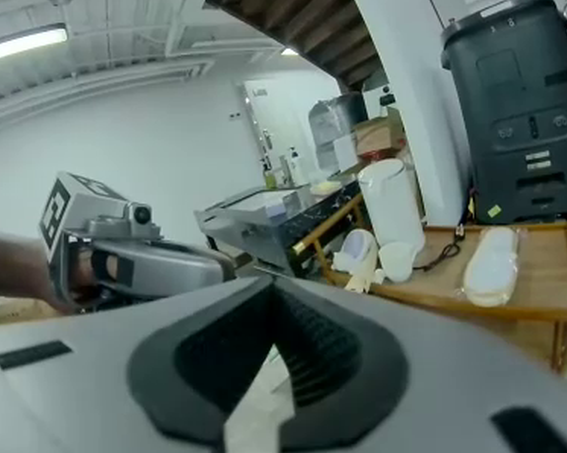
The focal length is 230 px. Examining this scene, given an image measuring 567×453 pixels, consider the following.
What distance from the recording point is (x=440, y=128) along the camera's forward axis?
0.914 meters

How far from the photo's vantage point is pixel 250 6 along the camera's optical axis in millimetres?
1603

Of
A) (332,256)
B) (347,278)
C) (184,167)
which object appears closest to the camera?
(347,278)

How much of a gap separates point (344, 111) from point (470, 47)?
143.4cm

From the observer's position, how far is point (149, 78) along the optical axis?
7.939 ft

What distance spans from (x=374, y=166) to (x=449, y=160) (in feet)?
2.179

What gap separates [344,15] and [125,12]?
222.7cm

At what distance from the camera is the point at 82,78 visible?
168.1 centimetres

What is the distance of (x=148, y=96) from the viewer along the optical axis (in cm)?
252.9

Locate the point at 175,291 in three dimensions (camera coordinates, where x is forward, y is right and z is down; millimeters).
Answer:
(147, -70, 45)

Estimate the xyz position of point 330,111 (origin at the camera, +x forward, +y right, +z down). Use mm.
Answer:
(1987, 461, -1081)

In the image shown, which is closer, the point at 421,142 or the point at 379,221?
the point at 379,221

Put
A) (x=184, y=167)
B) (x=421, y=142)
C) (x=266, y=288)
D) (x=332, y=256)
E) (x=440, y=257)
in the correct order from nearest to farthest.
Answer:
(x=266, y=288) < (x=440, y=257) < (x=332, y=256) < (x=421, y=142) < (x=184, y=167)

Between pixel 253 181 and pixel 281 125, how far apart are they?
1.083 metres

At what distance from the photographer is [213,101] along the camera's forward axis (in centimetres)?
301.0

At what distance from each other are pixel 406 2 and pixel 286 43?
162.3 cm

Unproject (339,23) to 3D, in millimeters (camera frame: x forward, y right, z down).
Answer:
(1734, 602, -2034)

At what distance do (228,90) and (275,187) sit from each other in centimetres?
266.3

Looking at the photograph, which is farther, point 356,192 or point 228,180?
point 228,180

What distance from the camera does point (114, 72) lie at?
191.7 cm

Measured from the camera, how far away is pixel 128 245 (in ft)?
0.560

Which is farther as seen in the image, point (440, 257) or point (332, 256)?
point (332, 256)

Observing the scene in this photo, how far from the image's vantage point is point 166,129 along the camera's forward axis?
8.974 feet
